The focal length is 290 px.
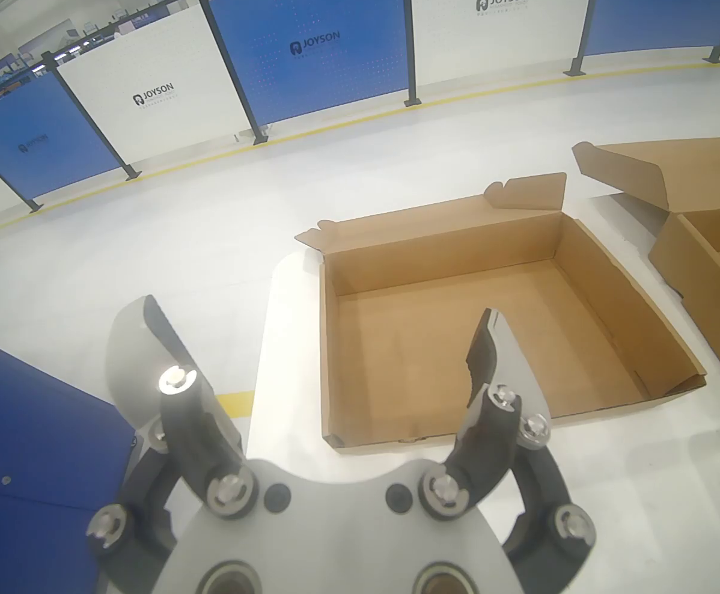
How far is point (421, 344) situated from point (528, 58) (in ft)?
11.567

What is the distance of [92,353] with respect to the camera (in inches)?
58.54

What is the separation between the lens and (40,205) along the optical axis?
125.93 inches

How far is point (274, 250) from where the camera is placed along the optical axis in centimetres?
178.7

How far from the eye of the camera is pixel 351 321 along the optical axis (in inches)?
15.29

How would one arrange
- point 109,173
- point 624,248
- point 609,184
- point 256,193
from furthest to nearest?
point 109,173 > point 256,193 > point 609,184 > point 624,248

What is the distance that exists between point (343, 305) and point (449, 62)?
10.493 feet

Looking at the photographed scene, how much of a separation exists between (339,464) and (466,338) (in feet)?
0.652

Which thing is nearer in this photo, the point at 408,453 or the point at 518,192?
the point at 408,453

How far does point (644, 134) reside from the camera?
1865mm

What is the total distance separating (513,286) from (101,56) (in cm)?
377.7

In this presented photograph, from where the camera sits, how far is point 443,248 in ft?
1.262

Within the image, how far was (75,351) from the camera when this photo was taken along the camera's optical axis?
4.991ft

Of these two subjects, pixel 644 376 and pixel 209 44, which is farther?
pixel 209 44

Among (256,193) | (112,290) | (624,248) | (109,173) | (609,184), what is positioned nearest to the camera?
(624,248)

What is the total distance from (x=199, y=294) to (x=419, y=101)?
273.7cm

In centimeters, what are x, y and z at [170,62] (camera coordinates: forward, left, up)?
(236.5, 169.3, 210.9)

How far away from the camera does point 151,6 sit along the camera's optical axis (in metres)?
2.046

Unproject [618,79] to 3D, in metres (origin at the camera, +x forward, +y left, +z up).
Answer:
(2.506, -2.370, 1.987)

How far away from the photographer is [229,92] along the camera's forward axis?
2.635 m

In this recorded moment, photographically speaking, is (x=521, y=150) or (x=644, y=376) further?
(x=521, y=150)

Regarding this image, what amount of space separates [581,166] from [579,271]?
0.287m

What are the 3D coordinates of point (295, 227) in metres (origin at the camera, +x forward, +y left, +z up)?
(1.898, 0.425, 0.461)
